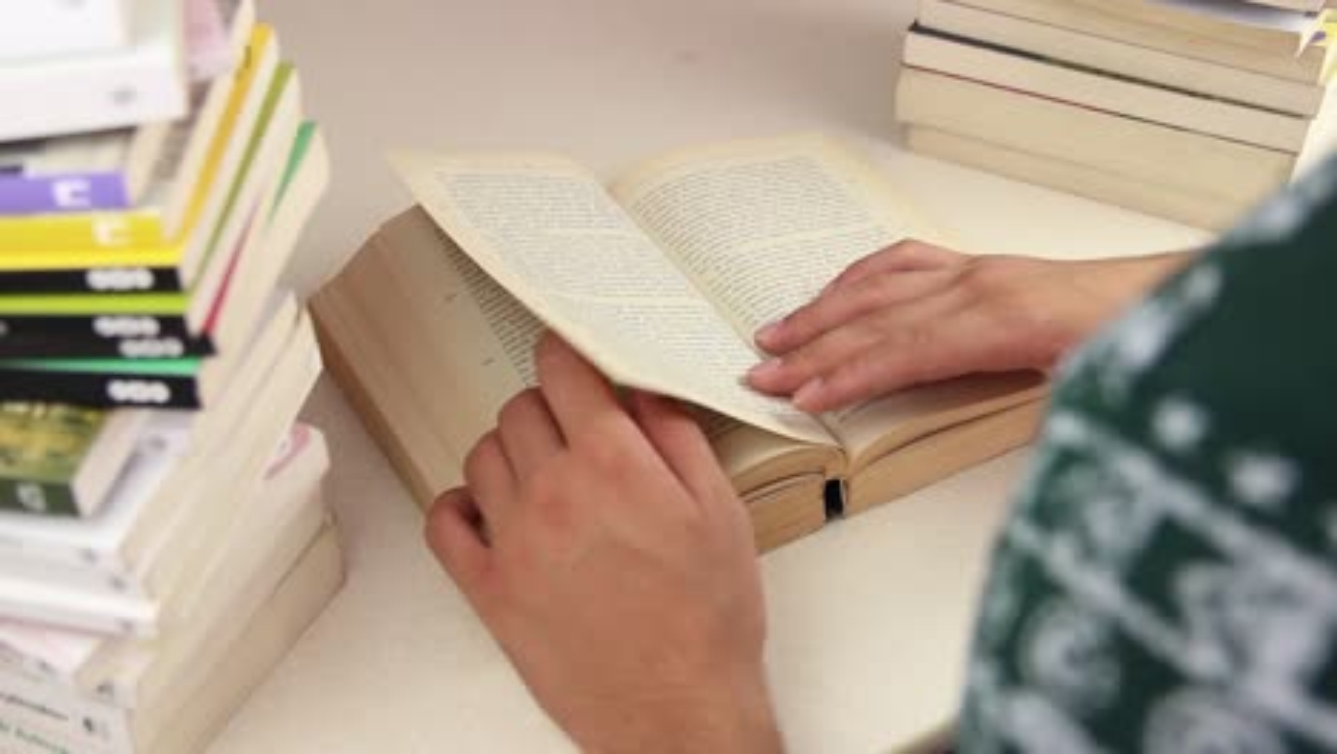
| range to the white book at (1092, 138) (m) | 1.086 |
